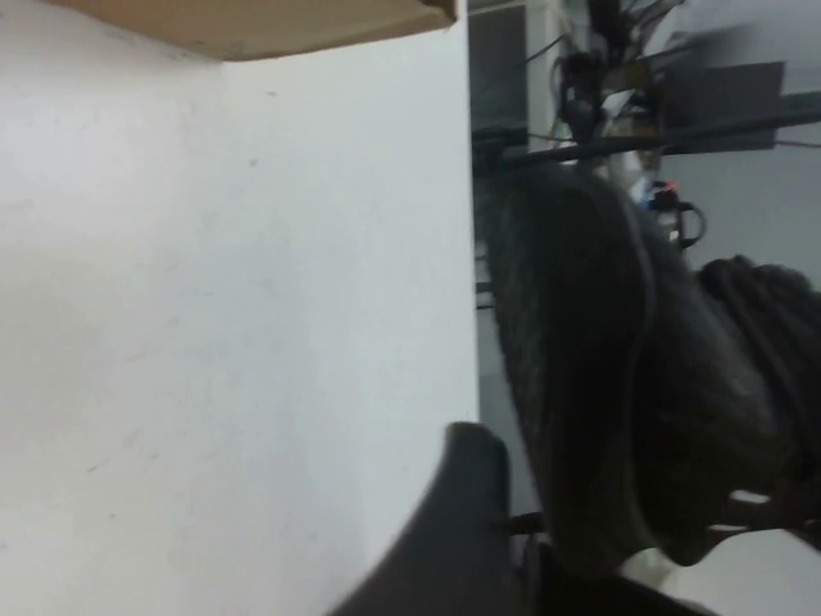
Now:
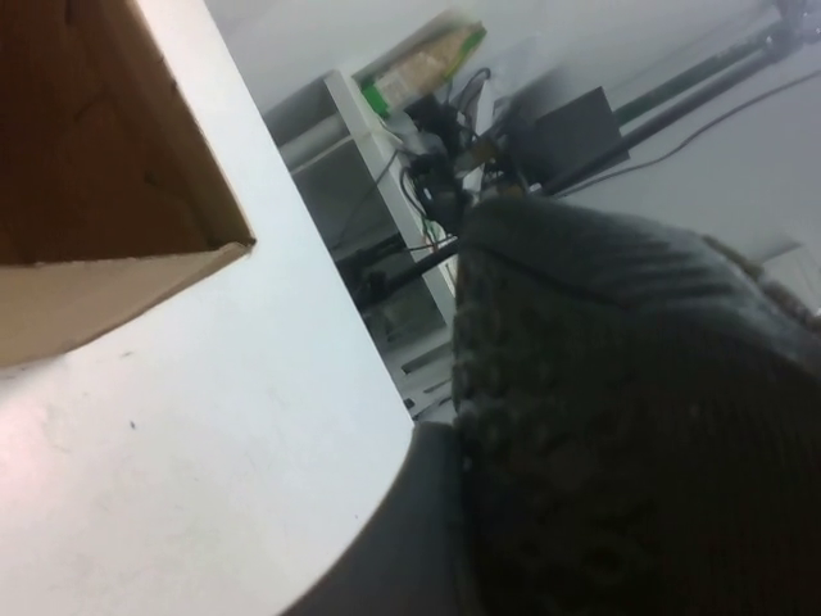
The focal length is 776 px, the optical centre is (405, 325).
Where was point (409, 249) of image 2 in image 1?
[531, 135]
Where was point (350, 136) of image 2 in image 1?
[524, 2]
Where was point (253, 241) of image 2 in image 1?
[454, 19]
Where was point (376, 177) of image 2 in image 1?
[530, 55]
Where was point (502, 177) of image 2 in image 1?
[641, 114]
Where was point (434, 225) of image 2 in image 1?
[564, 126]
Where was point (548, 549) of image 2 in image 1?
moved
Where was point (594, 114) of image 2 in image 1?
[762, 86]
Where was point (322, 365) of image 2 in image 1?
[425, 201]
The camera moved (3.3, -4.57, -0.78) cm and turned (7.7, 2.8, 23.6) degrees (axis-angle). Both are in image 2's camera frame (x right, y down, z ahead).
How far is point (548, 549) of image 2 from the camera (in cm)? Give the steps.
Same point in image 1: it moved, so can't triangulate
Estimated depth ≈ 8.4 cm
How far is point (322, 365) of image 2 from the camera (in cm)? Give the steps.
Same point in image 1: (425, 201)
Lens distortion: small
Corrected for the turn = (425, 201) rotated by (-7.7, -2.8, -23.6) degrees = (358, 313)
Shift in y = 313 − 365 = -52 px
Pixels from centre = 313 − 325 = -12 px
Depth = (focal length × move down − pixels from centre × move ahead) / shift = (776 × (-4.57) − (-12) × (-0.78)) / (-52) = (-3546.32 − 9.36) / (-52) = -3555.68 / (-52) = 68.4 cm
